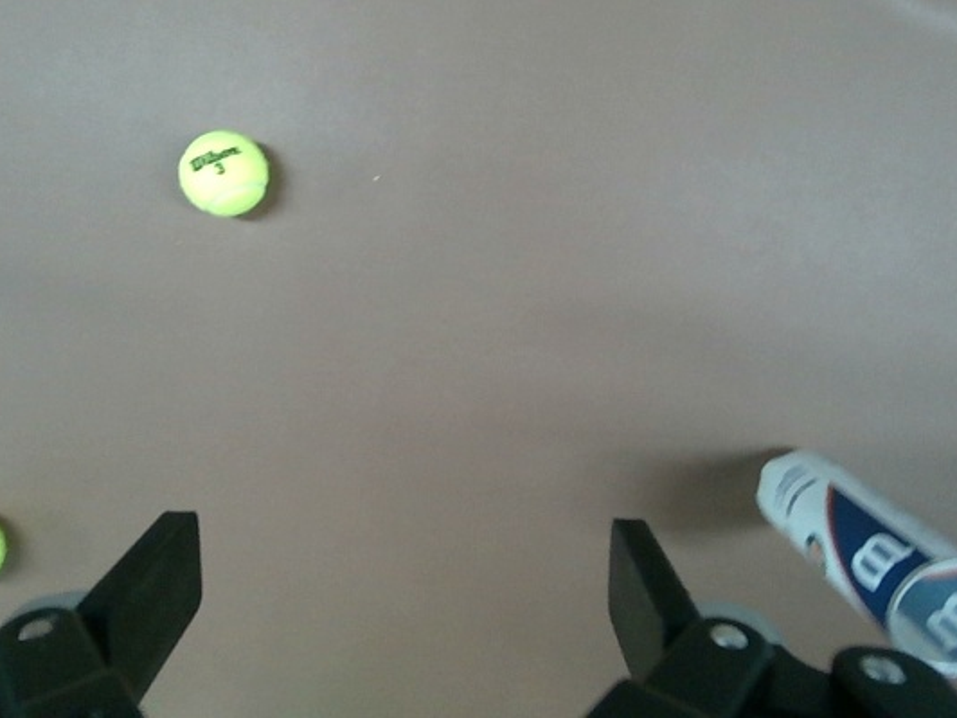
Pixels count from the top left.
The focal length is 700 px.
[request] A vertical line starts at the photo's centre and slides sideways. To cross the tennis ball at (222, 168) before reaching a side edge, which way should it slide, left or right?
A) right
B) left
[reply] B
[request] Ignoring the half of the frame that the can at (945, 605) is missing from, which half remains to look at, right or left?
A) left
B) right
[reply] B
